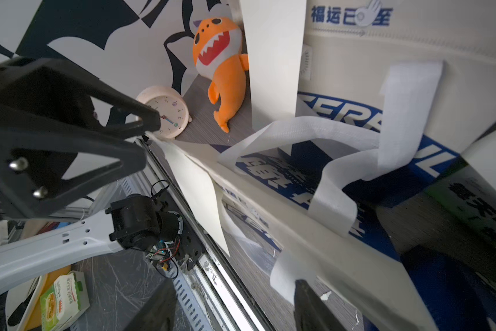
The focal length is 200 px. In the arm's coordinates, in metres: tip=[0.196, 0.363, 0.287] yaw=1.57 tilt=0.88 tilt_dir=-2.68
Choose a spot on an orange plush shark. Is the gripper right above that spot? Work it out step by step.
Orange plush shark: pixel (222, 64)
Going straight down, the gripper lands at: (273, 274)
Gap right in the image ≈ -0.147 m
Gap up in the image ≈ 0.358 m
Image right, in the arm's axes = (cos(yaw), sin(yaw)) = (cos(1.57), sin(1.57)) = (0.001, 1.000)
Image up, in the arm's axes = (-sin(yaw), cos(yaw)) = (-1.000, 0.001)
Move = gap right × image right + gap up × image up = -0.147 × (0.001, 1.000) + 0.358 × (-1.000, 0.001) = (-0.358, -0.147) m
New position = tip + move = (0.196, 0.363) + (-0.358, -0.147) = (-0.162, 0.216) m
Length of the move = √((-0.358)² + (-0.147)²) = 0.387 m
Lined up (within 0.02 m)? 0.387 ≥ 0.02, so no
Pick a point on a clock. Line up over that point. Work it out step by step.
Clock: pixel (161, 97)
Going straight down, the gripper lands at: (273, 274)
Gap right in the image ≈ -0.285 m
Gap up in the image ≈ 0.307 m
Image right, in the arm's axes = (cos(yaw), sin(yaw)) = (cos(1.57), sin(1.57)) = (0.001, 1.000)
Image up, in the arm's axes = (-sin(yaw), cos(yaw)) = (-1.000, 0.001)
Move = gap right × image right + gap up × image up = -0.285 × (0.001, 1.000) + 0.307 × (-1.000, 0.001) = (-0.307, -0.285) m
New position = tip + move = (0.196, 0.363) + (-0.307, -0.285) = (-0.111, 0.078) m
Length of the move = √((-0.307)² + (-0.285)²) = 0.419 m
Lined up to begin with (within 0.02 m)? 0.419 ≥ 0.02, so no
